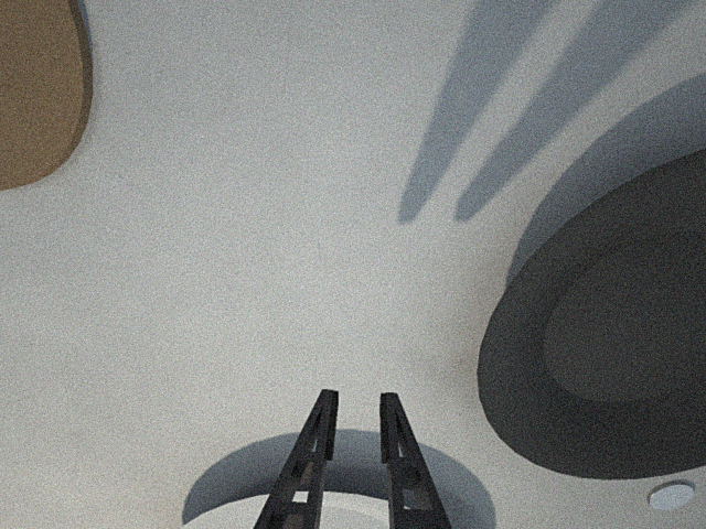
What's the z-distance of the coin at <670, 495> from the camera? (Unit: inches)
Maybe 7.1 inches.

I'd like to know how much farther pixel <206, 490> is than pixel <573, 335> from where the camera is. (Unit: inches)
1.9 inches behind.

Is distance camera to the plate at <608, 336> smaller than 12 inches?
Yes

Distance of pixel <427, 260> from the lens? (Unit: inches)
The depth is 4.9 inches.

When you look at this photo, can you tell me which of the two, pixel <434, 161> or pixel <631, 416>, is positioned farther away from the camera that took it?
Pixel <631, 416> is deeper.

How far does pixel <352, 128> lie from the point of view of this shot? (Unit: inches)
Pixel <352, 128> sits about 4.1 inches away.

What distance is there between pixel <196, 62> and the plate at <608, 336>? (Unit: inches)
My estimate is 7.1 inches.

